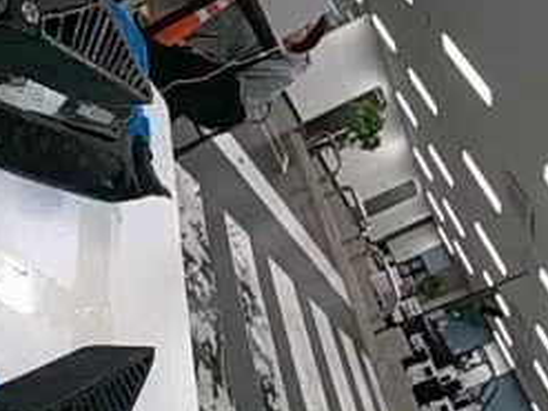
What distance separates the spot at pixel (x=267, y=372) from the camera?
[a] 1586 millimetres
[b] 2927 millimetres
b
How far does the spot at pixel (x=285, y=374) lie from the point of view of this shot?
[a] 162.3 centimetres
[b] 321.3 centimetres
b
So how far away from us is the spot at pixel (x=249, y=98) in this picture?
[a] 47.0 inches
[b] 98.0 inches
b
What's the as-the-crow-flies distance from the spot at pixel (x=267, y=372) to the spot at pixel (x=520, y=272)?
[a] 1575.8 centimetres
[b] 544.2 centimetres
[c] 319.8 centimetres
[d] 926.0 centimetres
b
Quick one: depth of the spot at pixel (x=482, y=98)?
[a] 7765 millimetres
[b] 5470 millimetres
b
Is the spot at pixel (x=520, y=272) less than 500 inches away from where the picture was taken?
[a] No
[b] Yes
b
